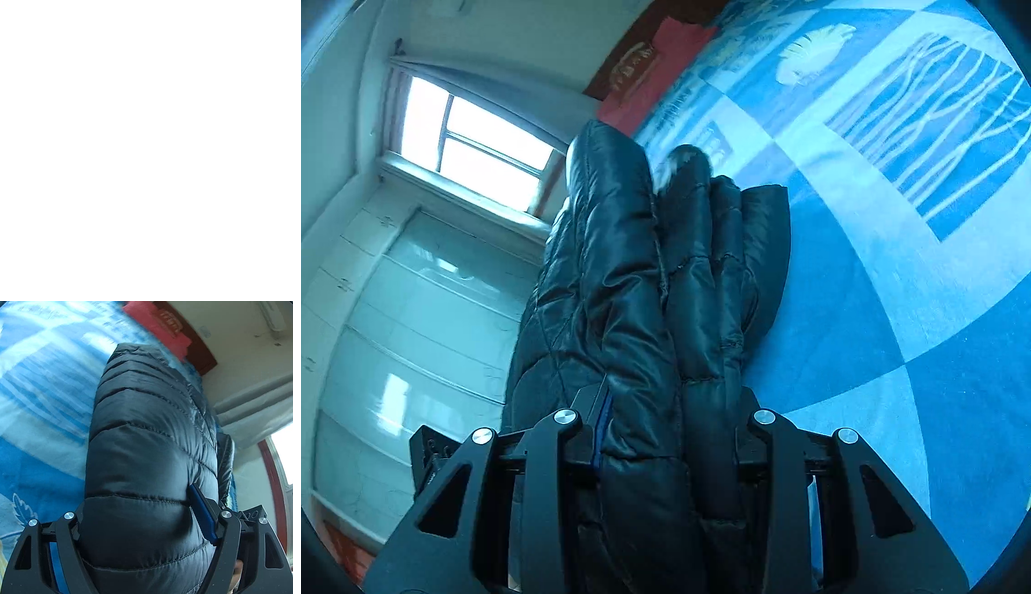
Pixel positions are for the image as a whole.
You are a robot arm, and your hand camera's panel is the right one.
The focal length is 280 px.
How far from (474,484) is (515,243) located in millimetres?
2627

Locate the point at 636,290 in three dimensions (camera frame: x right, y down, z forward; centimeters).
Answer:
(-1.1, -0.2, 10.0)

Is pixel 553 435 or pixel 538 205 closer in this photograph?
pixel 553 435

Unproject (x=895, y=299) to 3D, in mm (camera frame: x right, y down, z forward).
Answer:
(101, 2, 95)

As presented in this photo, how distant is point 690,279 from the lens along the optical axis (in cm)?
10.4

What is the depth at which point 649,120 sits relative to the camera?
934 mm

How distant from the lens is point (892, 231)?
0.339ft

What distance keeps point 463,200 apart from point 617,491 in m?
2.54

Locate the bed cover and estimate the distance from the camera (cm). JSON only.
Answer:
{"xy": [895, 228], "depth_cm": 10.2}

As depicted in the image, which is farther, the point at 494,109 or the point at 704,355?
the point at 494,109

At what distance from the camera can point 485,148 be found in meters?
1.71

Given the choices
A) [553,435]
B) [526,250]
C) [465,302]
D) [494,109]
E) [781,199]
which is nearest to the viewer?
[553,435]

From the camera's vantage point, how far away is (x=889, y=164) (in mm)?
109

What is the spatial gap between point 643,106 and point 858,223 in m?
1.25

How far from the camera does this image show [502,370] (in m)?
1.85

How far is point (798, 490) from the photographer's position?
45 millimetres

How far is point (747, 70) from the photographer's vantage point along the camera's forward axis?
33.3 centimetres
